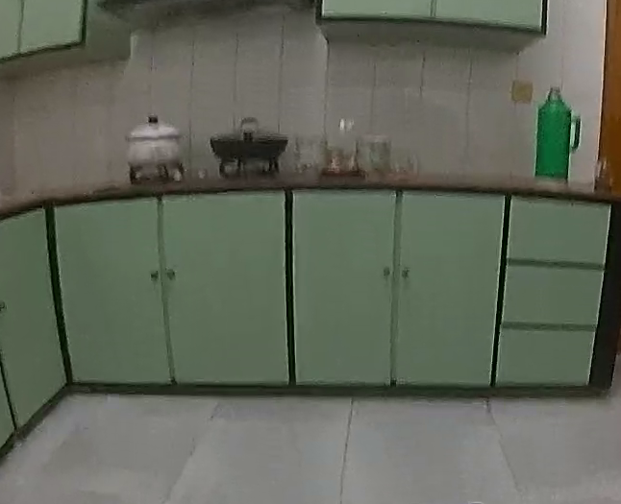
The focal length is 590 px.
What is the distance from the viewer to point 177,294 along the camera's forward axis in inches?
84.62

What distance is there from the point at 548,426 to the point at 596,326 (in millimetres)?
429

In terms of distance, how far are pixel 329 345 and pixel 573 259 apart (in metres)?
0.928

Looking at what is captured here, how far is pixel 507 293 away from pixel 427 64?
3.516 feet

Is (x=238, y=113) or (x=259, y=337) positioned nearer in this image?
(x=259, y=337)

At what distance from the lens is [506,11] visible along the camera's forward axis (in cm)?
190.4

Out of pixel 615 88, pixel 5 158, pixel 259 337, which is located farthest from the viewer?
pixel 5 158

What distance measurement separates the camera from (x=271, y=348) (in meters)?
2.142

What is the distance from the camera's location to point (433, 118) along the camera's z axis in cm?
245.7

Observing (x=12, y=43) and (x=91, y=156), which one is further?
(x=91, y=156)

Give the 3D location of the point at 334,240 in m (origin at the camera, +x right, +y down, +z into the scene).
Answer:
(0.080, -0.039, 2.034)

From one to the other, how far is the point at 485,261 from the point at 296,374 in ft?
2.628

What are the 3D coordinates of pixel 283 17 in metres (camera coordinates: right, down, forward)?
(-0.160, -1.032, 2.458)

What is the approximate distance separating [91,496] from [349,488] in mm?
768

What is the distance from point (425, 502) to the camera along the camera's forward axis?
1.456m

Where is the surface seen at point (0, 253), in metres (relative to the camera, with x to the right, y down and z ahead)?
(-1.070, -0.044, 1.829)

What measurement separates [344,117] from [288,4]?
0.557 meters

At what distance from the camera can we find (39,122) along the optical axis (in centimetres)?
266.4

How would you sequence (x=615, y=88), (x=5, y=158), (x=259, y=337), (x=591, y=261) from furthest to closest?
(x=5, y=158), (x=615, y=88), (x=259, y=337), (x=591, y=261)

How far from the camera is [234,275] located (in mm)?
2104

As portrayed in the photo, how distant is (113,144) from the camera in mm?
2644

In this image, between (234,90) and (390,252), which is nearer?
(390,252)

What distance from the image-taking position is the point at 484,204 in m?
1.940
